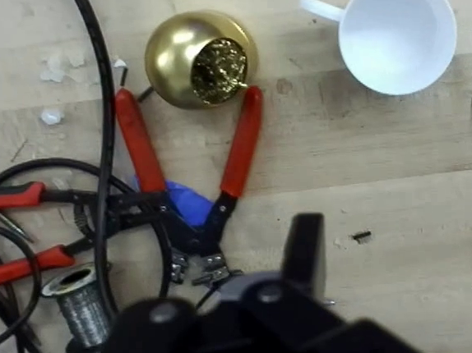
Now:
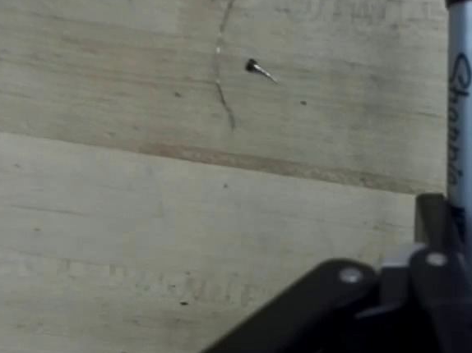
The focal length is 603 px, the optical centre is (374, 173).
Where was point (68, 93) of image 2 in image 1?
[406, 155]
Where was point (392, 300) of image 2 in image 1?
on the gripper
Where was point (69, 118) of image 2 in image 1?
[409, 166]
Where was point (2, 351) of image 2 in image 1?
[400, 275]
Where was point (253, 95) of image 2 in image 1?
out of view
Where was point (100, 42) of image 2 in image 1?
[416, 128]
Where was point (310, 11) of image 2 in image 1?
out of view
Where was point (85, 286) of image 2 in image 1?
[432, 237]
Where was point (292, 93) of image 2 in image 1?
out of view
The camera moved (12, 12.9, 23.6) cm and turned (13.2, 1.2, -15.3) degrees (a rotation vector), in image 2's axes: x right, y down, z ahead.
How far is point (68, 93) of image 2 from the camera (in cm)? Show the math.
Match in image 1: (406, 155)
Lens distortion: small
Corrected for the turn = (406, 155) rotated by (-13.2, -1.2, 15.3) degrees = (379, 302)
Shift in x = 379 - 68 = 311 px
Pixels from centre = 379 - 374 = 5 px
Depth = (focal length * move right - pixels from centre * move ahead) / shift = (603 * 12 - 5 * 23.6) / 311 = (7236 - 118) / 311 = 7118 / 311 = 22.9 cm
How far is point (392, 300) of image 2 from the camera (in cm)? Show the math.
Match in image 1: it moves with the camera, so can't triangulate
Estimated depth ≈ 12.0 cm
